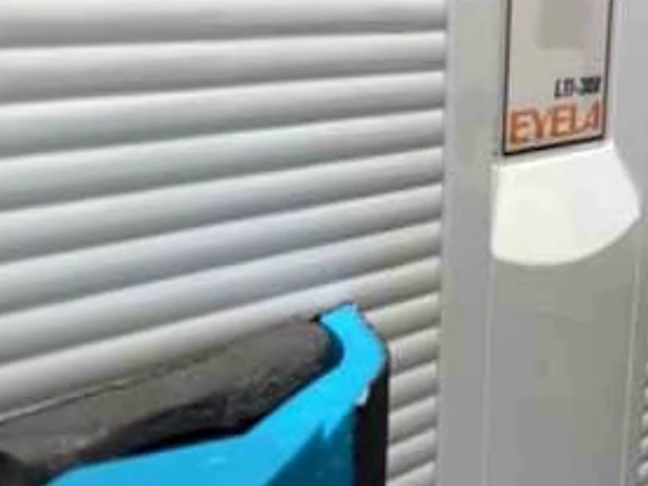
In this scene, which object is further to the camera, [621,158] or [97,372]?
[621,158]

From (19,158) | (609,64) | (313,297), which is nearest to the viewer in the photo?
(19,158)

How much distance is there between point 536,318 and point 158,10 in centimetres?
11.7

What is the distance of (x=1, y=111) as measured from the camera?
0.441 ft

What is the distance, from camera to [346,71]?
0.176 m

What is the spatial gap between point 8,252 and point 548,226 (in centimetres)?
12.5

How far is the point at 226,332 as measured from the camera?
167 mm

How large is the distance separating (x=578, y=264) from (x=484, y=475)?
51 mm

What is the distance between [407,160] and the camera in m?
0.191

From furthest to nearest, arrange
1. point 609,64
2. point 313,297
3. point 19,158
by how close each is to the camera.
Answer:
point 609,64
point 313,297
point 19,158

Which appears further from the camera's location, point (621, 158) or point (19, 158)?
point (621, 158)

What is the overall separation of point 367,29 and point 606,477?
0.458ft

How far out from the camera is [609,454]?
261 mm

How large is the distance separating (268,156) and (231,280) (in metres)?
0.021

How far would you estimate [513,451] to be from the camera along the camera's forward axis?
0.230 metres

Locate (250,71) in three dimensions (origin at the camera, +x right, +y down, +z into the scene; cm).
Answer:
(-1.1, -2.6, 16.2)

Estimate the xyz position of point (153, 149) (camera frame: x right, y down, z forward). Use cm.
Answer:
(-2.5, -1.4, 15.2)

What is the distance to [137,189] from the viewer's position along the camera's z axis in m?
0.151

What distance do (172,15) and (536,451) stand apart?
136 millimetres

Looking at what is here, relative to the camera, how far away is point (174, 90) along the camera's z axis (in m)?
0.153

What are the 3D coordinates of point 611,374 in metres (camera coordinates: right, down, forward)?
(0.068, 0.031, 0.255)

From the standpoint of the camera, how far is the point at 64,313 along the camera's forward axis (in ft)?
0.480

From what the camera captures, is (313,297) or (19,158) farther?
(313,297)
